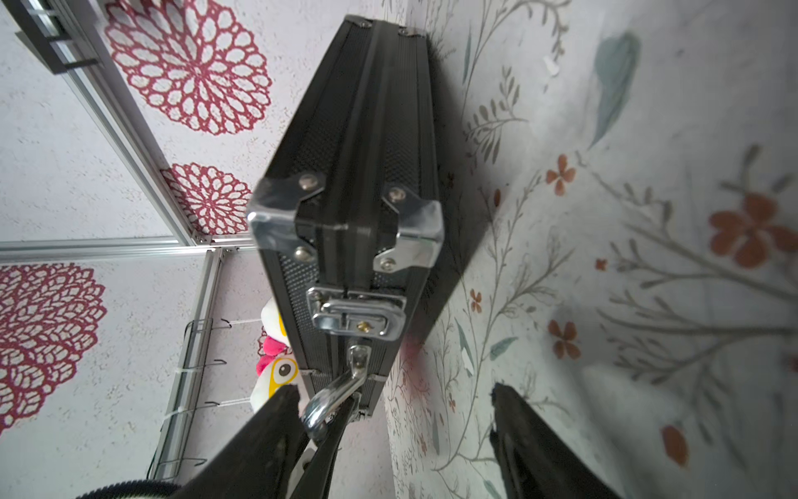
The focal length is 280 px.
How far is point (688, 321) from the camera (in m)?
0.065
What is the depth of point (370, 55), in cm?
18.3
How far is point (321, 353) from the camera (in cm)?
16.7
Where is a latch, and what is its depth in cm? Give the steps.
Pixel: (367, 314)
Edge pixels: (308, 307), (405, 319)
Apparent size = √((405 - 308)² + (319 - 307)²) = 98 px
True size ≈ 4.3 cm
Distance = focal length × true size / apparent size = 280 × 4.3 / 98 = 12.3 cm
